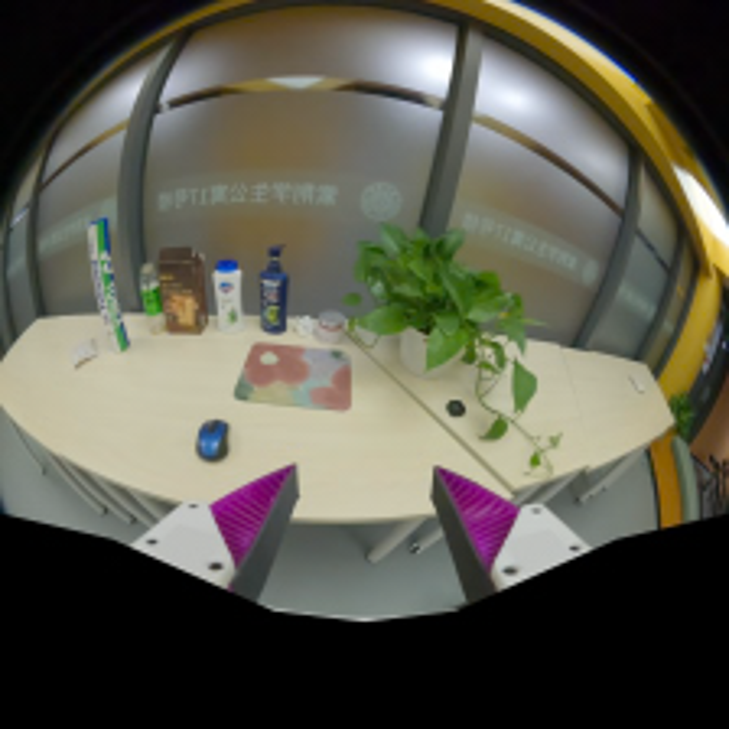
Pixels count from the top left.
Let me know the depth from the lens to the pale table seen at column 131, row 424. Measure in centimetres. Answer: 43
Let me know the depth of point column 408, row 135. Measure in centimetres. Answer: 61
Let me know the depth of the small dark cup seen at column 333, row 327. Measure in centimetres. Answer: 73
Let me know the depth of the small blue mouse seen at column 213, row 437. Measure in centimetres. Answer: 44
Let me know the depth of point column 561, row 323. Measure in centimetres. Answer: 111
